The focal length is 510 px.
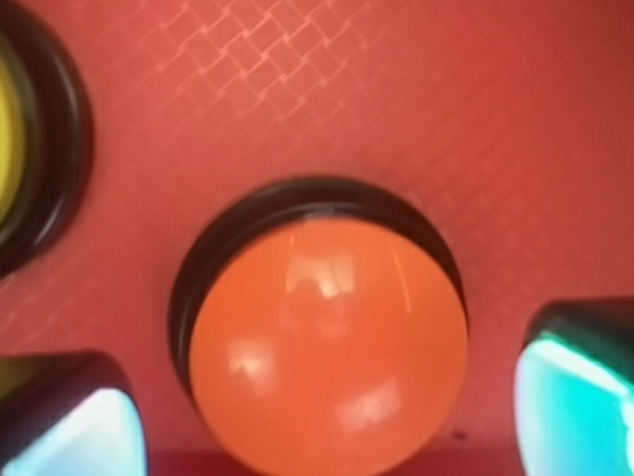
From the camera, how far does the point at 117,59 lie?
143 mm

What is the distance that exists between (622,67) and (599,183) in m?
0.041

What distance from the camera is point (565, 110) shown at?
16.4 cm

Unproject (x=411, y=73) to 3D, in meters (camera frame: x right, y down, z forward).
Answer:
(0.029, -0.051, 0.155)

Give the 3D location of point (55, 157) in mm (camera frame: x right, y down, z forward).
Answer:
(-66, -20, 128)

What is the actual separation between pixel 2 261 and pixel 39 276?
0.74 inches

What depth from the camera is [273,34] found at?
5.81 inches

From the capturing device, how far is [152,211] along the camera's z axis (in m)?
0.152

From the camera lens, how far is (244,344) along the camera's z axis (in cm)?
12.7

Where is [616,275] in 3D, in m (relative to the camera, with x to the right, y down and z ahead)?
(0.107, 0.014, 0.177)

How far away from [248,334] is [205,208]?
0.149 ft

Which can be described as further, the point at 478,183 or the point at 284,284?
the point at 478,183

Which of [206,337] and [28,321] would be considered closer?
[206,337]

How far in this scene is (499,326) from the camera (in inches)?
6.85

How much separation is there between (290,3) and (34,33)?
7.0 cm

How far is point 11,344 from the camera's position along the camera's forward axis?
0.502 ft

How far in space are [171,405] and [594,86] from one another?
174 millimetres

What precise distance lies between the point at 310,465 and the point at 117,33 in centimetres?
13.0

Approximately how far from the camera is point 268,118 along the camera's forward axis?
0.152m

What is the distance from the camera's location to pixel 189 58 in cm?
14.5

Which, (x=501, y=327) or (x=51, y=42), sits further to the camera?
(x=501, y=327)
